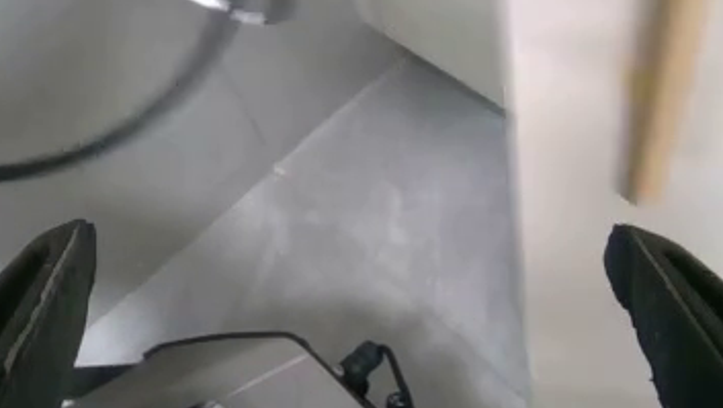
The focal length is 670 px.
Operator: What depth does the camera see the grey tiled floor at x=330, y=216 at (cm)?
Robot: About 91.8 cm.
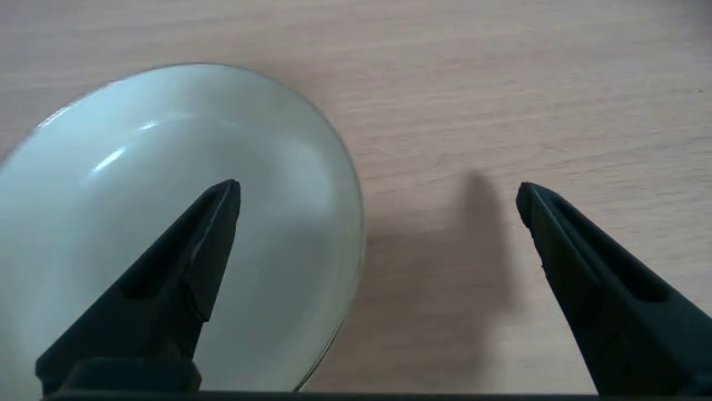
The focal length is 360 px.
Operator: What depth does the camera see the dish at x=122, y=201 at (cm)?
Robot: About 14.9 cm.
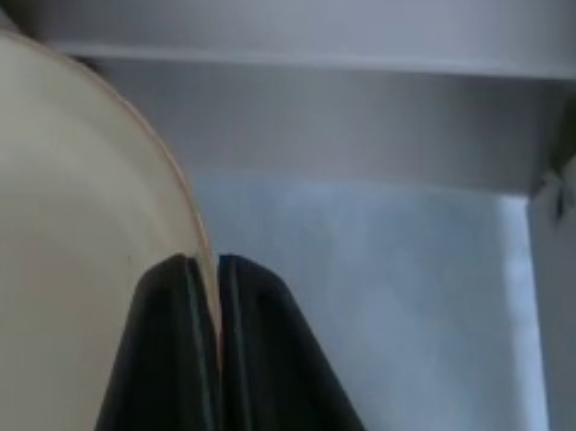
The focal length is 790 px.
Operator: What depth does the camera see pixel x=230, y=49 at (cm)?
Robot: About 54.4 cm.
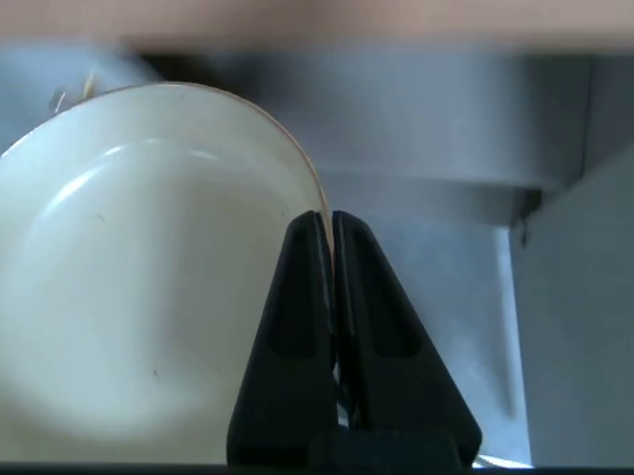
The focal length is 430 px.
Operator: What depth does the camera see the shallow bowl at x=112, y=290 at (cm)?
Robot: About 16.1 cm.
